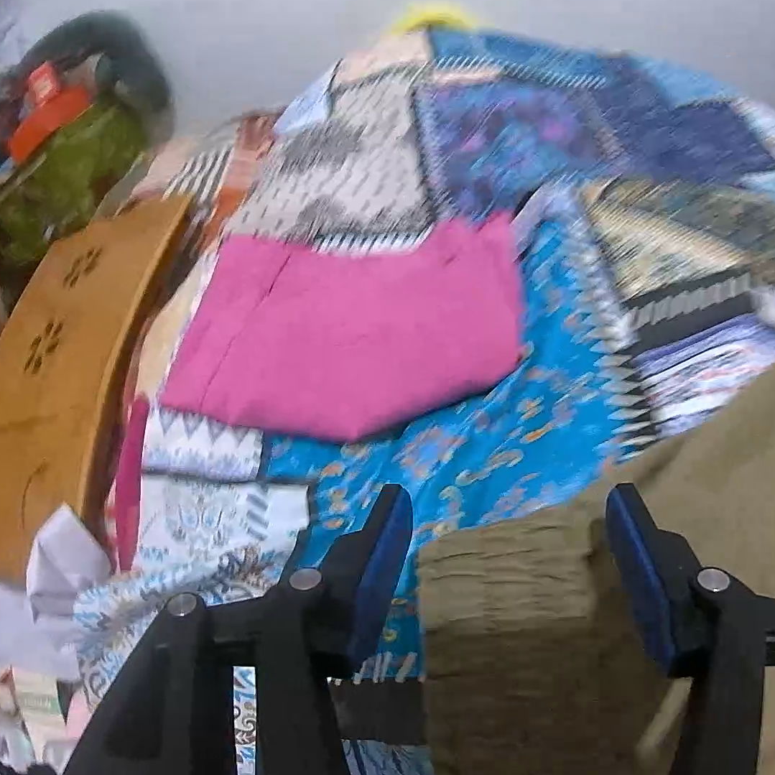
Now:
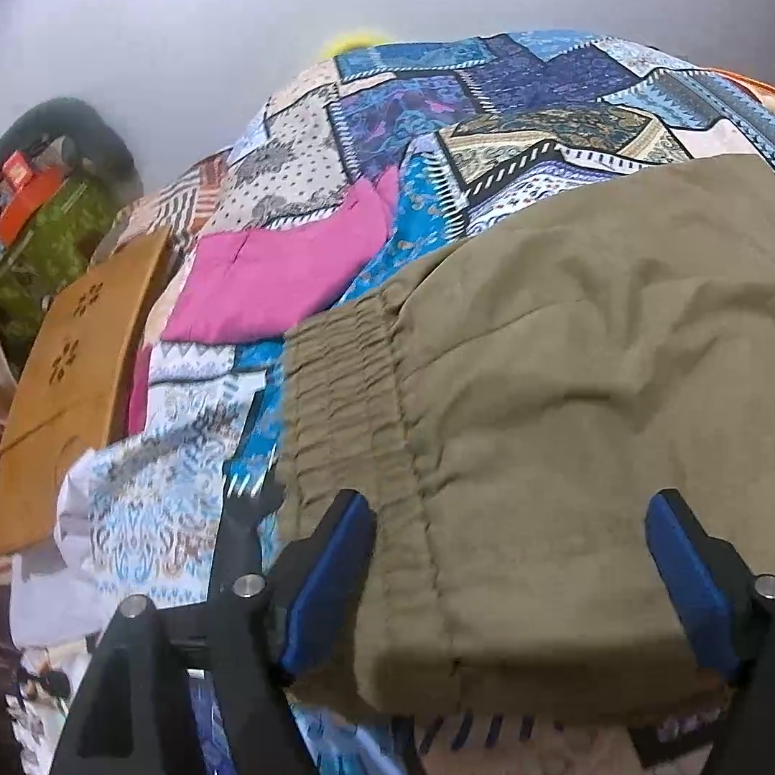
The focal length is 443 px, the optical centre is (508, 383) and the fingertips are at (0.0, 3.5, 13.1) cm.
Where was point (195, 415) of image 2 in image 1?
[215, 564]
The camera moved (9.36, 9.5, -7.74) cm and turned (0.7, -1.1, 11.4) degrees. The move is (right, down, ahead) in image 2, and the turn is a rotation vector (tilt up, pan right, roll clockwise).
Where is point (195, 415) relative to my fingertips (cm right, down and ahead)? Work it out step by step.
In image 1: (215, 564)
Lens distortion: too large to triangulate
Depth by eye ≈ 24.6 cm
Right of the camera ≈ -21.3 cm
Down from the camera ≈ 2.2 cm
Offset = (right, down, depth) - fingertips = (-21.3, 2.2, 24.6) - (0.0, 3.5, 13.1) = (-21.3, -1.3, 11.5) cm
Would closing now pinch that exact spot? no
